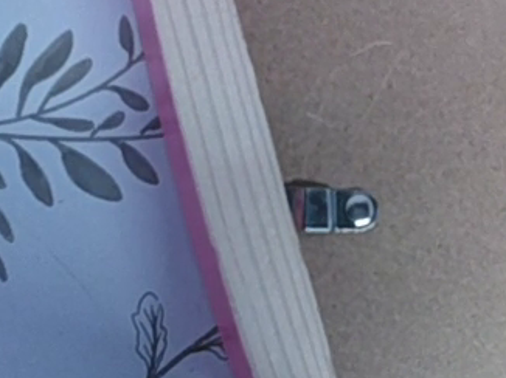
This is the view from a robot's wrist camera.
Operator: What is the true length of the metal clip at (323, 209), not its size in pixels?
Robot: 1.7 centimeters
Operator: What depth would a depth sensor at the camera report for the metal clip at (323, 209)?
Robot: 10.0 centimeters
